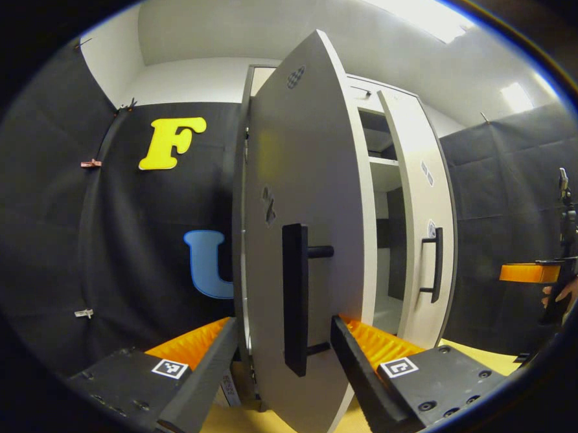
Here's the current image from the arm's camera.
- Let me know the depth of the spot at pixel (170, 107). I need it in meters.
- Maybe 0.713 meters.
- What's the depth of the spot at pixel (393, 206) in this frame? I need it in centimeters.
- Maybe 68.2 centimeters.
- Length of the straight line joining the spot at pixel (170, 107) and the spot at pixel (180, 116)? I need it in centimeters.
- Looks like 8.6 centimeters.
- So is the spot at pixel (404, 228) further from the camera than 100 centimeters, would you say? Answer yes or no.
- No
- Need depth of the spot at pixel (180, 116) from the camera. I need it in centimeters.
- 73.4 centimeters from the camera.
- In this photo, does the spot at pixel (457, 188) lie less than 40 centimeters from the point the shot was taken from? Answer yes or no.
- No
